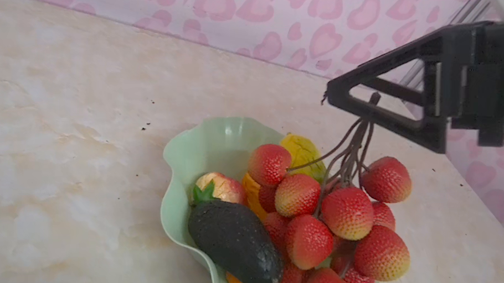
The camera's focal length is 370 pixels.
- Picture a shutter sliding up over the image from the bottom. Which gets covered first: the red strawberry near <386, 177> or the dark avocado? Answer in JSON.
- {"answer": "the dark avocado"}
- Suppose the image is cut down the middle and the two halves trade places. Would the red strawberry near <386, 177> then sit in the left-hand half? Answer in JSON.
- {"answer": "yes"}
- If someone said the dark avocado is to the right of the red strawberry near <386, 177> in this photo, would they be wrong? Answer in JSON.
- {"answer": "yes"}
